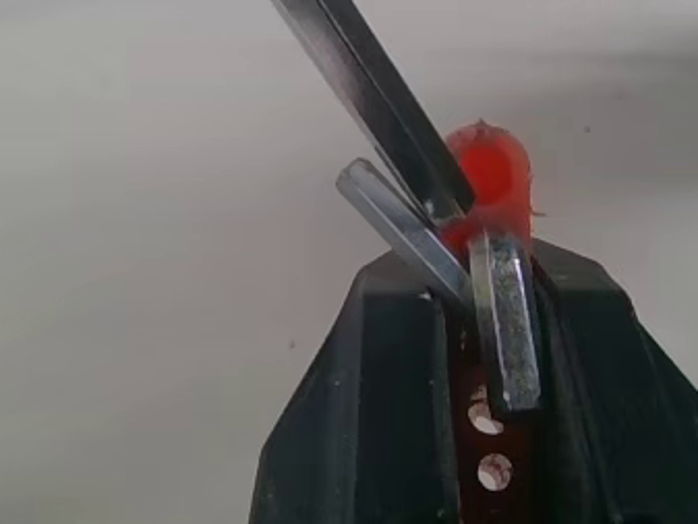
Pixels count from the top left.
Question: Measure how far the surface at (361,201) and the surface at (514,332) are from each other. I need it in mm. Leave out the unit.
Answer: 20

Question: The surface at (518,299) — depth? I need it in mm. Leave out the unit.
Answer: 76

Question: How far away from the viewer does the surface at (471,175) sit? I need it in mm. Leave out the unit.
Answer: 91

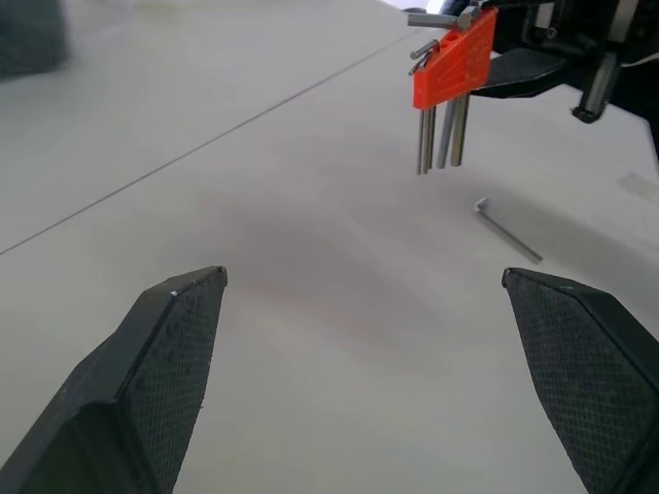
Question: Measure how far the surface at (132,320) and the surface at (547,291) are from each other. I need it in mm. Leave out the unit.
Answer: 79

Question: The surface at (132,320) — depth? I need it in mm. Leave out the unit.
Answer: 68

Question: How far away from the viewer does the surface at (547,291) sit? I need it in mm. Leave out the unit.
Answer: 83

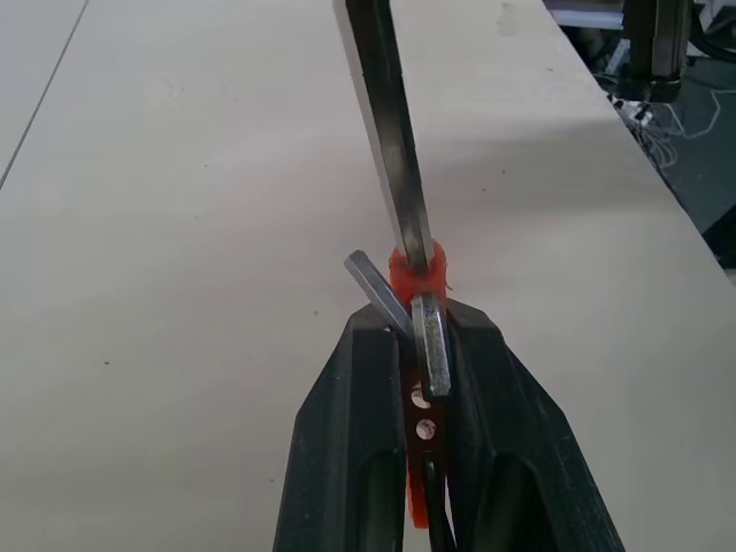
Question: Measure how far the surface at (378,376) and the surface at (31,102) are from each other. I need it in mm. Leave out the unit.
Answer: 317

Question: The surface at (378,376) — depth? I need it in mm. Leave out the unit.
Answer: 68

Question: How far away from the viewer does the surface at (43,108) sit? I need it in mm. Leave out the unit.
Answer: 271

